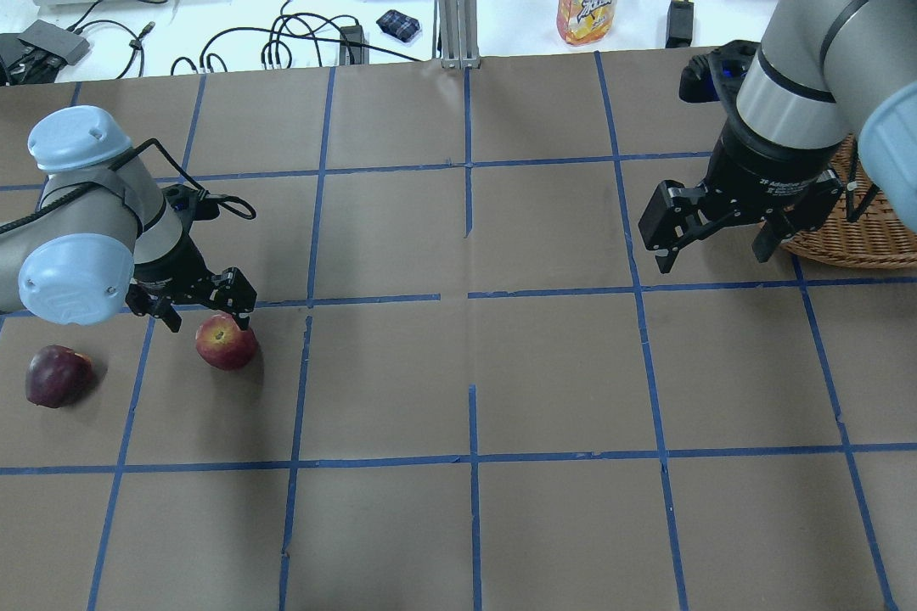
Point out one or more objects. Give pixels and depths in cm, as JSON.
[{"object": "dark red apple", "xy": [56, 376], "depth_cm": 79.7}, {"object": "orange juice bottle", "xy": [577, 20], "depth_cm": 114.6}, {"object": "black usb hub", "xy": [48, 39], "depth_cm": 123.5}, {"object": "aluminium frame post", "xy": [457, 19], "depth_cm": 97.5}, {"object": "black power adapter", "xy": [678, 20], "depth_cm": 115.8}, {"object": "dark blue checked pouch", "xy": [402, 26], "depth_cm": 120.8}]
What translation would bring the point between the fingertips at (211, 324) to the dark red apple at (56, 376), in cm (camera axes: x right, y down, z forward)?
-21.5, 7.0, 1.5
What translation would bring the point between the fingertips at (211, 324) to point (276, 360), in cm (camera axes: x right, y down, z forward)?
6.1, 5.4, 8.0
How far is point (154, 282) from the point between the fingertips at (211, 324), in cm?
14.5
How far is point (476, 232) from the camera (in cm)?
92.9
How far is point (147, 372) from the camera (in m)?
0.86
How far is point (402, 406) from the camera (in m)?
0.82
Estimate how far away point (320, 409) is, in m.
0.83
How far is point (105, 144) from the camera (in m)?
0.52
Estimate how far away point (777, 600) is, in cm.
69.9
